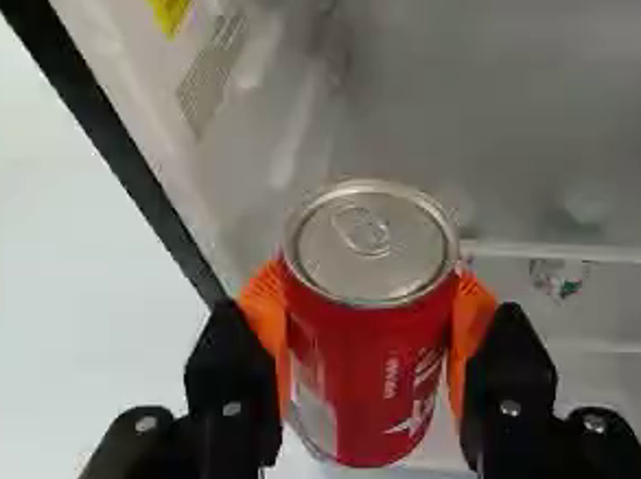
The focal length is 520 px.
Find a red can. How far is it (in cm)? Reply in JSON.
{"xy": [377, 386], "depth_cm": 14.1}
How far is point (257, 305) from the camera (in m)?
0.14
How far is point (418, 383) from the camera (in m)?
0.15
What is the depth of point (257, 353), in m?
0.13
